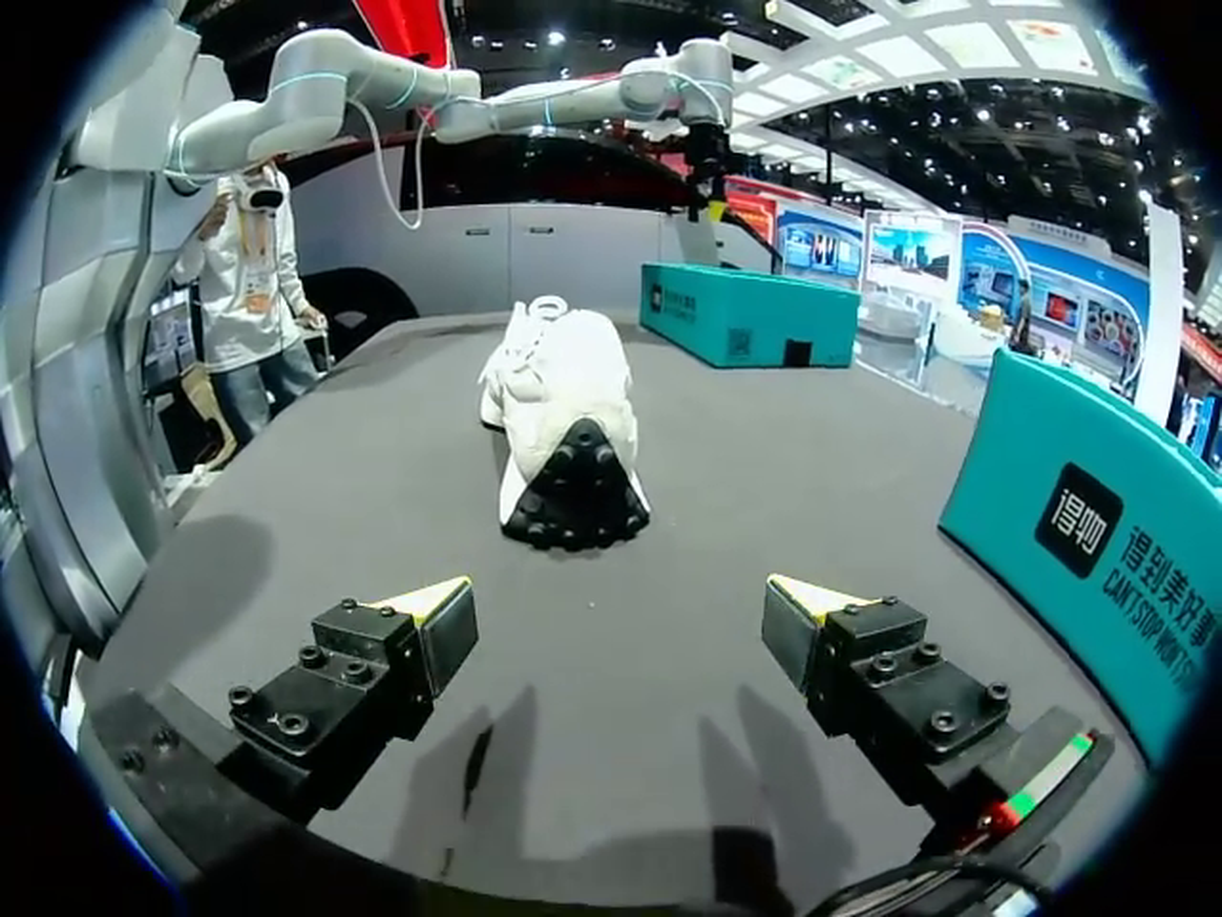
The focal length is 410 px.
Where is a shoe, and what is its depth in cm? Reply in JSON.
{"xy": [558, 377], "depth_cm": 20.0}
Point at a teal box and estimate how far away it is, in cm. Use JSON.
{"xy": [739, 319], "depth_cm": 55.4}
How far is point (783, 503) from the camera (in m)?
0.274
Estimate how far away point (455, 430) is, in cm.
36.5
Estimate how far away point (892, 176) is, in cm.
435.5
